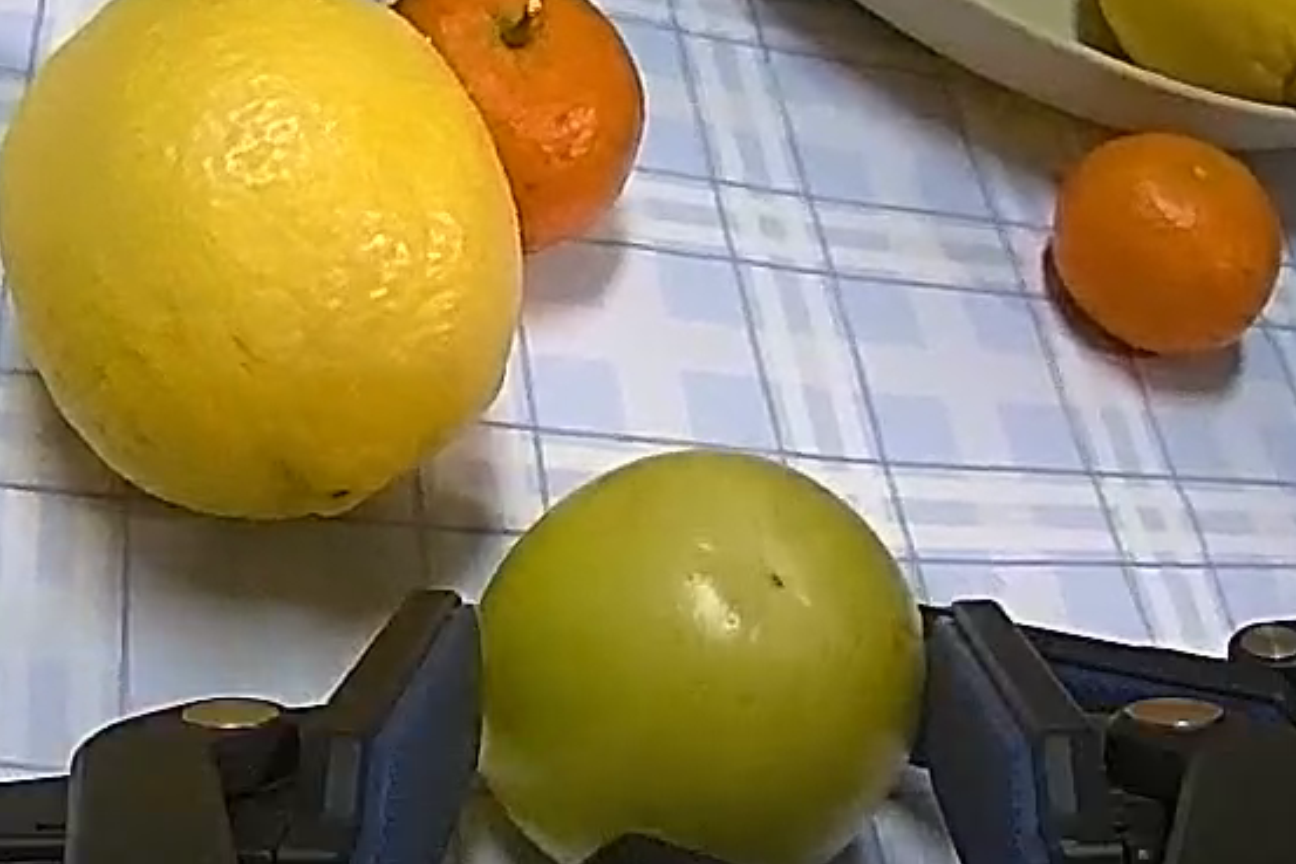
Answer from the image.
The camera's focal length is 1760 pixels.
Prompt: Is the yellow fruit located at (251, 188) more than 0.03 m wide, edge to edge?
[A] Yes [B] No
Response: A

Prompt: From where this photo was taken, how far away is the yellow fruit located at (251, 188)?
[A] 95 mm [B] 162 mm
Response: B

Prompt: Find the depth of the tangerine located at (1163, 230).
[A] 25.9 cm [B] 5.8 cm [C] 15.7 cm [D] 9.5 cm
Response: A

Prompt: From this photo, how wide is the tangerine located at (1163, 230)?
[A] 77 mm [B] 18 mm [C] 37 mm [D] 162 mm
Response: C

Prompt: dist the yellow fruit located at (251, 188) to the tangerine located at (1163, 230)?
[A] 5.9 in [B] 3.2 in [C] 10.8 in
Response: A

